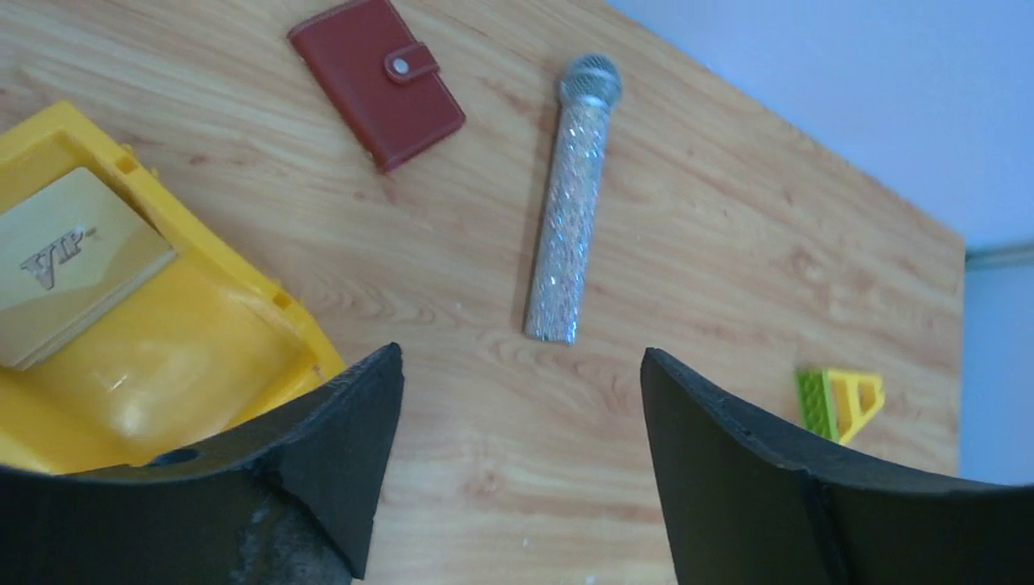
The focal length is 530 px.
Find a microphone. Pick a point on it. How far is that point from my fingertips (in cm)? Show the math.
Where the fingertips would meet: pixel (521, 359), depth ≈ 14.9 cm
Microphone: pixel (590, 84), depth ≈ 40.5 cm
Forward = object depth - fingertip depth = 40.5 - 14.9 = 25.6 cm
Right of the fingertips ≈ 5.1 cm
Down from the fingertips ≈ -18.2 cm
Total distance = √(forward² + right² + down²) = √(25.6² + 5.1² + (-18.2)²) = 31.8 cm
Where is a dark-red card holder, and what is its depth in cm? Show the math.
Location: (371, 63)
Edges: (334, 106), (424, 45)
Span in the image = √((424 - 334)² + (106 - 45)²) = 109 px
Actual span ≈ 7.7 cm
Distance = focal length · actual span / span in the image = 530 · 7.7 / 109 = 37.4 cm
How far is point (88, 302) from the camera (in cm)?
25.3
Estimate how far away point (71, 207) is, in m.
0.252
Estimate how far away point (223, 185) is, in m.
0.320
